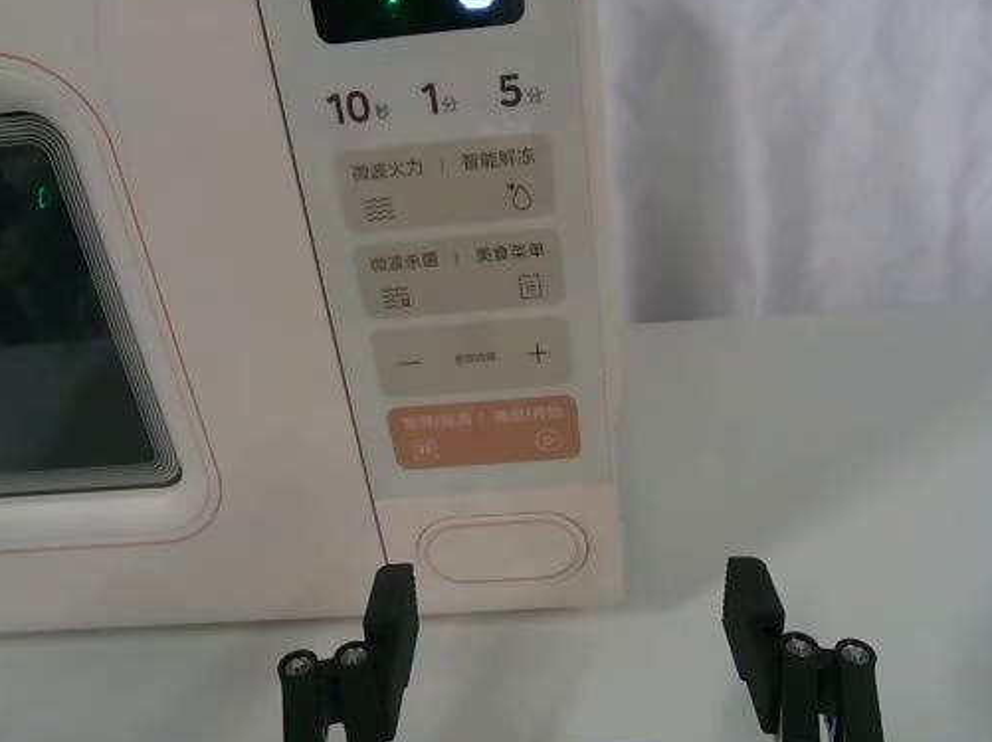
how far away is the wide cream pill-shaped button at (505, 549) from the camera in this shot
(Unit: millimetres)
Approximately 264 millimetres
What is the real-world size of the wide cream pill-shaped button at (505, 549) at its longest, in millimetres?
Approximately 57 millimetres
